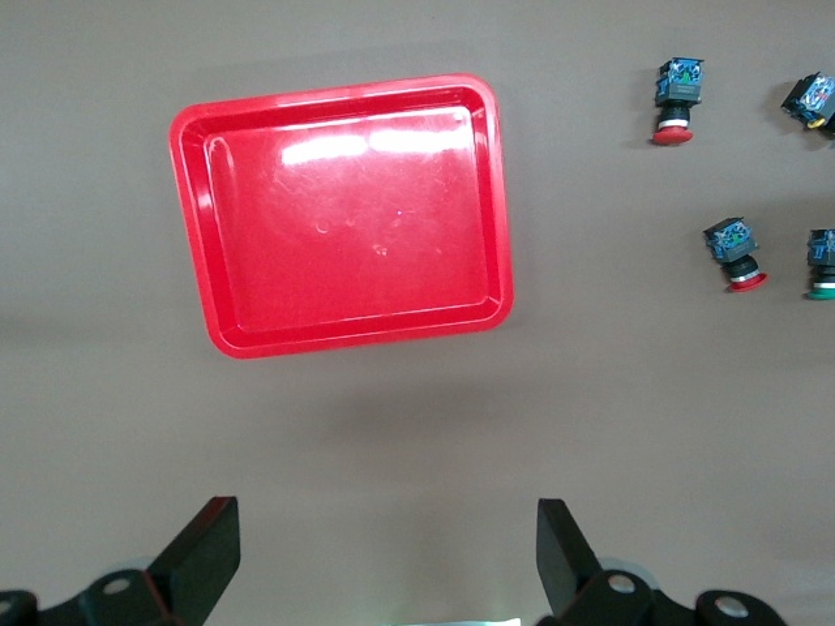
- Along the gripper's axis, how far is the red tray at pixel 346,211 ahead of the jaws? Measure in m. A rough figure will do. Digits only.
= 0.40
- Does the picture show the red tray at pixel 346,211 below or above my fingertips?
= above
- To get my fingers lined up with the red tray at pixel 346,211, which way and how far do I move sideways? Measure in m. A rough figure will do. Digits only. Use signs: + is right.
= -0.07
